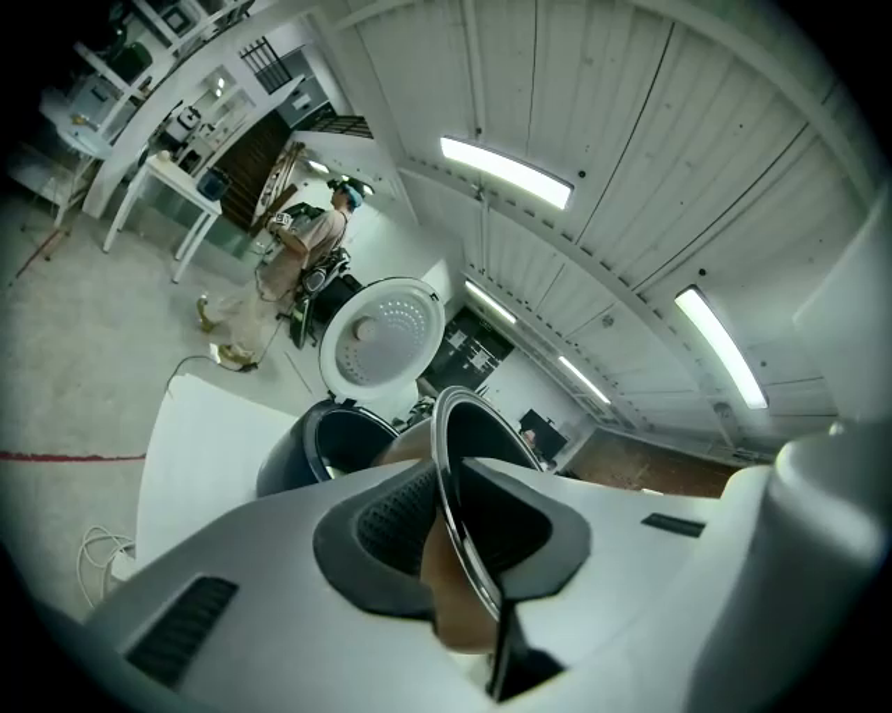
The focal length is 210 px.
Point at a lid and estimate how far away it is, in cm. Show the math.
Position in the image: (379, 343)
Edges: (331, 390), (433, 289)
Apparent size = √((433 - 331)² + (390 - 289)²) = 144 px
Actual size ≈ 26.1 cm
Distance = focal length × actual size / apparent size = 210 × 26.1 / 144 = 38.1 cm
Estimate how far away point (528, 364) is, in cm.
491.7
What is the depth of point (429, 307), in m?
0.41
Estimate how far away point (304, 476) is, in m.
0.20
